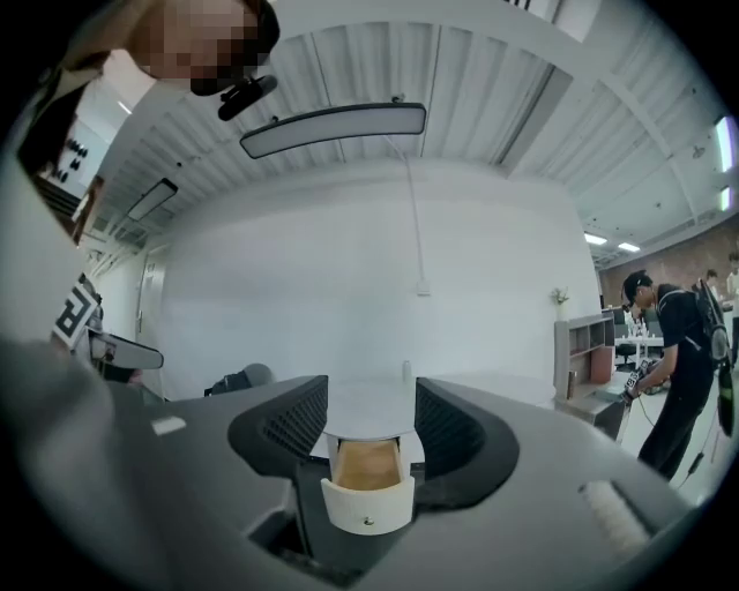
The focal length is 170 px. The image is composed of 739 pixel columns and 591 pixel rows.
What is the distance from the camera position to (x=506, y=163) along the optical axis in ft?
3.86

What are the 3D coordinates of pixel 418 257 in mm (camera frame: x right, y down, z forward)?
(320, -242, 1164)

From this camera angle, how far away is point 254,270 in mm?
1234

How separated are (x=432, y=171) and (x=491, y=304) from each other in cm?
119.9

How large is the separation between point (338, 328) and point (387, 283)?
0.44 meters

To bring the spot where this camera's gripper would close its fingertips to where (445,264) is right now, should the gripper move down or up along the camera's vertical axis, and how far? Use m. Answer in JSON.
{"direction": "up", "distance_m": 0.248}

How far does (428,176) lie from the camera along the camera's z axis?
128.3 centimetres

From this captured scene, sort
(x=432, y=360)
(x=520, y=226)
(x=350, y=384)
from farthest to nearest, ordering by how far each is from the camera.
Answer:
1. (x=520, y=226)
2. (x=432, y=360)
3. (x=350, y=384)

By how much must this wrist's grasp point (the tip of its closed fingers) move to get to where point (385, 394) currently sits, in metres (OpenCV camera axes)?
(0.071, 0.449, 0.682)

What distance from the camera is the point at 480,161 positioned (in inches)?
50.04

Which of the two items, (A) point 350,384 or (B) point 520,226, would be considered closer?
(A) point 350,384

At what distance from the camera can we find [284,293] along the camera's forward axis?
1.18m

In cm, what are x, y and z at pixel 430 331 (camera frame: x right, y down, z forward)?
(37.4, 25.2, 107.7)

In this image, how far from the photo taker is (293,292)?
1179mm

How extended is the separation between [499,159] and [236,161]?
249.7 cm

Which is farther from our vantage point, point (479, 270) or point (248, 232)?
point (248, 232)

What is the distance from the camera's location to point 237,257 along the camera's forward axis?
1270 millimetres

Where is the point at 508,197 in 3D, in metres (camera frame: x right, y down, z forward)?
(1.225, -0.855, 1.210)

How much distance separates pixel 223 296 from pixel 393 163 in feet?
6.15

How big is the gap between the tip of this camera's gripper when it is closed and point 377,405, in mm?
702

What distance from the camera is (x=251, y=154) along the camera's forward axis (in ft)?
2.73

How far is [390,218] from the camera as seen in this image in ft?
4.03

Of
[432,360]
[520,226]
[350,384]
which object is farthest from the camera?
[520,226]

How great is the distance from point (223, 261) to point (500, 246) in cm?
233.9

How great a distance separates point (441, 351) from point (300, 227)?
136.7 centimetres

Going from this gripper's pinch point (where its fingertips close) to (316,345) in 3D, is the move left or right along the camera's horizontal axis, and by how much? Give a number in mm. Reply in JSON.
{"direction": "left", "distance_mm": 362}

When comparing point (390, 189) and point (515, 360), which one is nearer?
point (515, 360)
